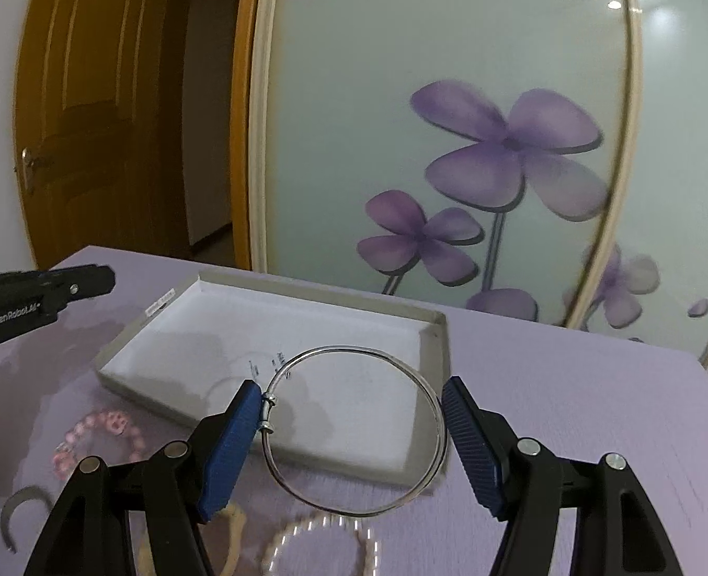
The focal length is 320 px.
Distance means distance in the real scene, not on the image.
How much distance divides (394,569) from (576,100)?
775 millimetres

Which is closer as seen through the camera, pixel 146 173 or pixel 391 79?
pixel 391 79

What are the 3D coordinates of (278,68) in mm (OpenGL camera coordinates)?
(-160, 474, -564)

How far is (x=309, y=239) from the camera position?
0.750m

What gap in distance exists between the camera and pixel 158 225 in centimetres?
151.0

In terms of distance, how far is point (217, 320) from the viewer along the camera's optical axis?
0.320 m

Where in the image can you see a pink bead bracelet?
(91, 436)

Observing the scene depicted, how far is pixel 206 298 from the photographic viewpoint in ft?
1.152

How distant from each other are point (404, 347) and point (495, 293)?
495 millimetres

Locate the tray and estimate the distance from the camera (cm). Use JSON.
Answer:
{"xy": [431, 336], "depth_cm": 32.4}

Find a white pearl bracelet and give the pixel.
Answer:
(321, 562)

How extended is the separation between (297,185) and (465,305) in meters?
0.482

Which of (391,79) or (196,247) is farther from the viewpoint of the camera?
(196,247)

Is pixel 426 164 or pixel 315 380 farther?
pixel 426 164

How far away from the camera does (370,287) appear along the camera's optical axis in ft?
2.551

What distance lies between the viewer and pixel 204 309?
1.091ft

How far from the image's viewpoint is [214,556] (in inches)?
4.94

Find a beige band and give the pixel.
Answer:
(237,535)

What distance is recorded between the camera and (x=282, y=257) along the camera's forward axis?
2.591ft

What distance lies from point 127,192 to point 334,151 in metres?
1.219

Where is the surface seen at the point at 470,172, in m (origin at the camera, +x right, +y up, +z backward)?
(0.238, 0.238, -0.599)

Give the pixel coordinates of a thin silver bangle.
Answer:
[438,412]

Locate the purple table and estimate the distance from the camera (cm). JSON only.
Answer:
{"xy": [588, 405], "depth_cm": 24.5}
